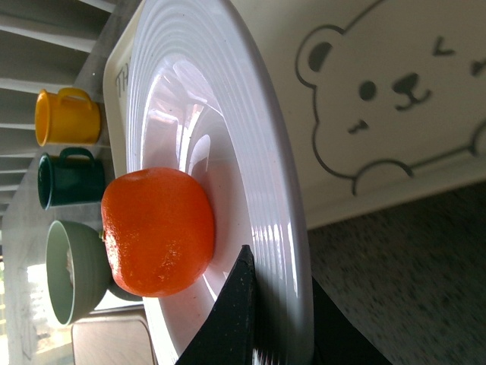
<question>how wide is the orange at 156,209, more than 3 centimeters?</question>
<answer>yes</answer>
